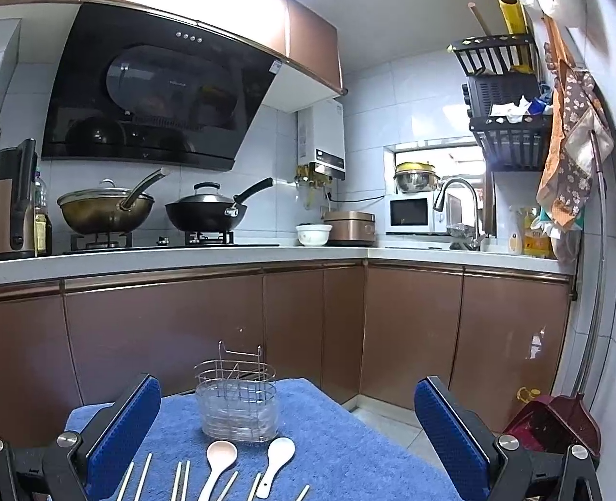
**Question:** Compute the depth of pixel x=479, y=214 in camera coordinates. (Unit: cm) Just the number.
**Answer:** 141.2

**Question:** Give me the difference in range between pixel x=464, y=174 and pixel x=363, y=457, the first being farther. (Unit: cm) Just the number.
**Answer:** 117.6

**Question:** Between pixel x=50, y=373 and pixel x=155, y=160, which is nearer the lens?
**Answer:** pixel x=50, y=373

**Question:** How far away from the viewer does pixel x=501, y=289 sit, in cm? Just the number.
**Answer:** 93.1

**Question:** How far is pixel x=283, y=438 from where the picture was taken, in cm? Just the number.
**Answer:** 43.7

